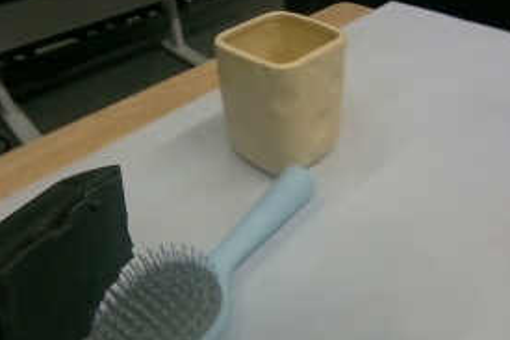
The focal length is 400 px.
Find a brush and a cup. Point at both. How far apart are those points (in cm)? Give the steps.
Brush: pixel (164, 316), depth: about 23.2 cm
Cup: pixel (280, 52), depth: about 36.0 cm
Offset in the image plane: about 20.0 cm
Depth offset = 36.0 - 23.2 = 12.8 cm
Total distance = sqrt(offset in the image plane^2 + depth offset^2) = sqrt(20.0^2 + 12.8^2) = 23.7 cm
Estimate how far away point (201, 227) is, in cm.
31.6
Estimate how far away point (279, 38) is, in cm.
35.3
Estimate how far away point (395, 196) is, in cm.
33.5
